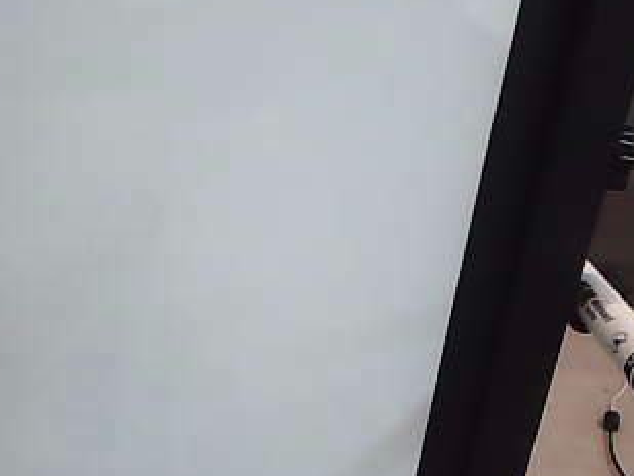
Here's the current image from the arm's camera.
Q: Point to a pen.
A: column 628, row 339
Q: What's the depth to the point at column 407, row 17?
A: approximately 29.4 centimeters
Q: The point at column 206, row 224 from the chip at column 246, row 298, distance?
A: I can't spot any chip.
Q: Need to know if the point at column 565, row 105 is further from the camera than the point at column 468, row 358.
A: no
